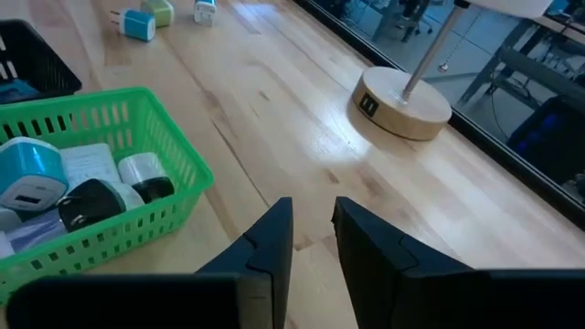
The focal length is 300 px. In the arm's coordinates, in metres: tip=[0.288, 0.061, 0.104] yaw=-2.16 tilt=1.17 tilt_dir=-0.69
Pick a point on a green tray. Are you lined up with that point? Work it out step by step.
Green tray: at (121, 118)
Going straight down, the gripper lands at: (265, 322)
Offset right in the picture ≈ -0.131 m
Offset up in the picture ≈ 0.125 m
Picture right, in the arm's axes = (cos(yaw), sin(yaw)) = (cos(-2.16), sin(-2.16)) = (-0.556, -0.831)
Picture up, in the arm's axes = (-sin(yaw), cos(yaw)) = (0.831, -0.556)
Move = offset right × picture right + offset up × picture up = -0.131 × (-0.556, -0.831) + 0.125 × (0.831, -0.556) = (0.177, 0.039) m
Target = tip + move = (0.288, 0.061) + (0.177, 0.039) = (0.465, 0.100) m
Length of the move = √(0.177² + 0.039²) = 0.181 m
Lined up (within 0.02 m)? 0.181 ≥ 0.02, so no
